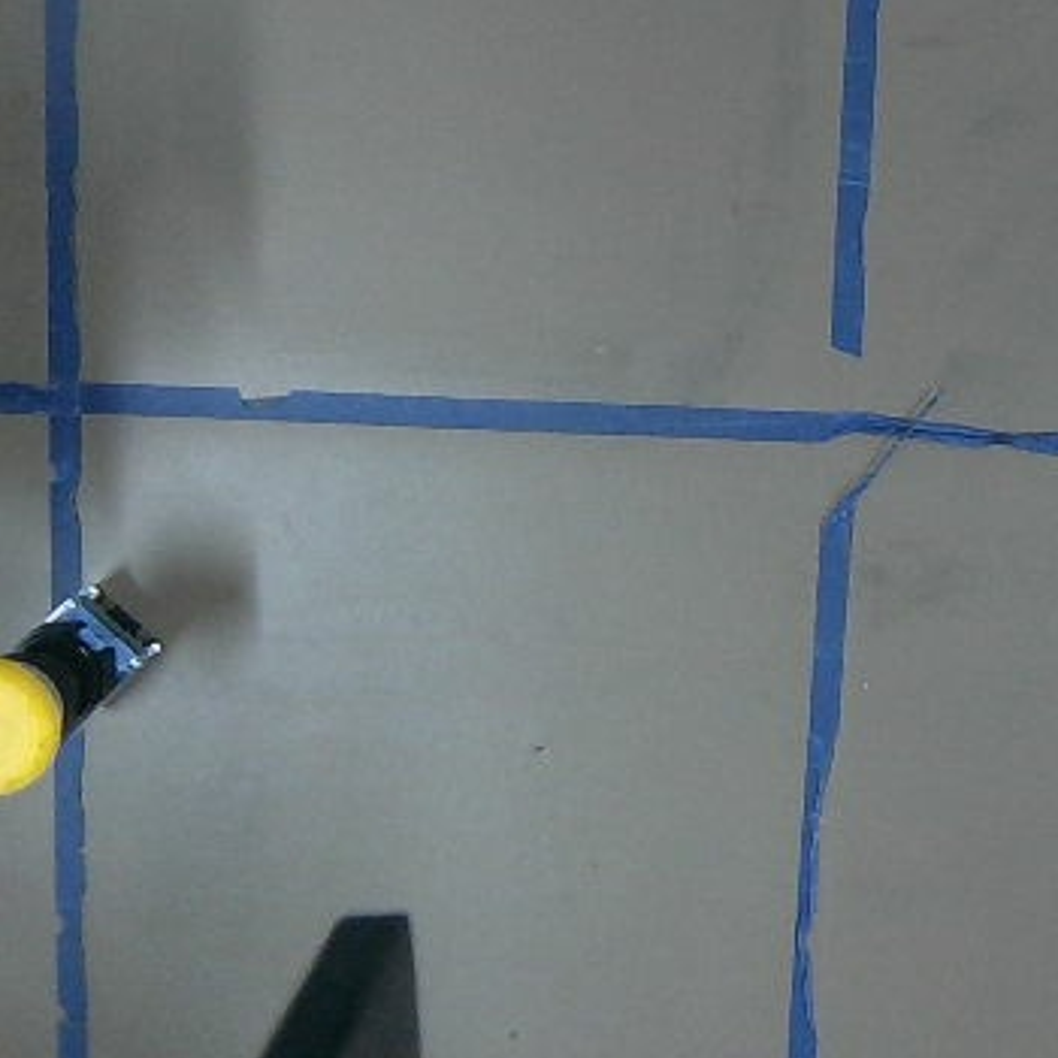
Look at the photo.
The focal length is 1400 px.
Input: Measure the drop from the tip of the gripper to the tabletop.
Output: 0.288 m
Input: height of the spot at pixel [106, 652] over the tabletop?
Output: 0.028 m
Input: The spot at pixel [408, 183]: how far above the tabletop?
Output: 0.000 m
